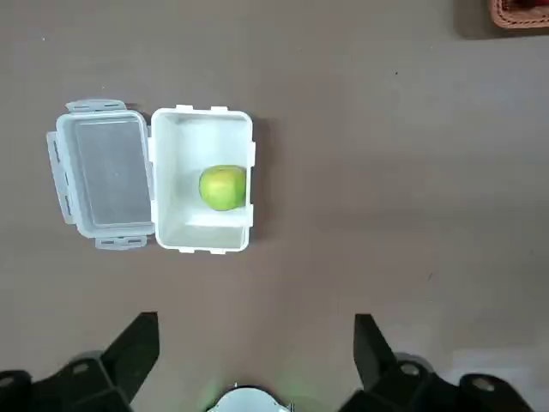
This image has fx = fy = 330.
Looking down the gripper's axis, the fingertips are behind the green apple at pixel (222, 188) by 36cm.
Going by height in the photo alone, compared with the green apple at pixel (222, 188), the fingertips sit lower.
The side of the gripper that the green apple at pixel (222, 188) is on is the left.
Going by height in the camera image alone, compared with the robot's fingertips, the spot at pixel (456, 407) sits lower.
